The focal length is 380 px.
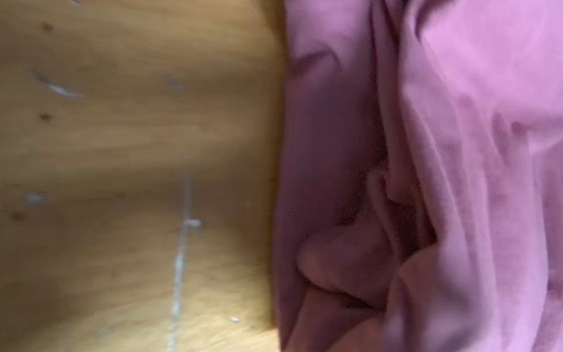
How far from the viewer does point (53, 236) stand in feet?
0.417

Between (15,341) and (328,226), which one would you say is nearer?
(15,341)

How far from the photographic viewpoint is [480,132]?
13.4 cm

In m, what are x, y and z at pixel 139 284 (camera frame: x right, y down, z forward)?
(-0.044, 0.032, 0.135)

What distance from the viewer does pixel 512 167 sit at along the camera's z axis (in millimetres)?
136

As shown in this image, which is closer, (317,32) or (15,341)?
(15,341)

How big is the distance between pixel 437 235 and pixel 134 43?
0.116 m

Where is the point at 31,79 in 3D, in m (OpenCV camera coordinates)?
(-0.070, -0.027, 0.128)

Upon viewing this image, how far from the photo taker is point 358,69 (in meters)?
0.158

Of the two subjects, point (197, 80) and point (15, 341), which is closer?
point (15, 341)

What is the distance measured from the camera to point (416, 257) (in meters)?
0.118

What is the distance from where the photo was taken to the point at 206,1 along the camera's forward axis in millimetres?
152

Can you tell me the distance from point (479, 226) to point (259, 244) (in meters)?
0.082

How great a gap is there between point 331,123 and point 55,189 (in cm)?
9.4

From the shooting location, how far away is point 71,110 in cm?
13.1

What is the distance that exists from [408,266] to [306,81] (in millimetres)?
79

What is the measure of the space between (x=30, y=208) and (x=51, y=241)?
1.0 centimetres

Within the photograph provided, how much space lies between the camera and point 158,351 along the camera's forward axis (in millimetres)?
136

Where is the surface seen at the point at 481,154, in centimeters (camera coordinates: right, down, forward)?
(7.5, -0.8, 13.2)

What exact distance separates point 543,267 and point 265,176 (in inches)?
4.53

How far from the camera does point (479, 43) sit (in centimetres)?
13.1
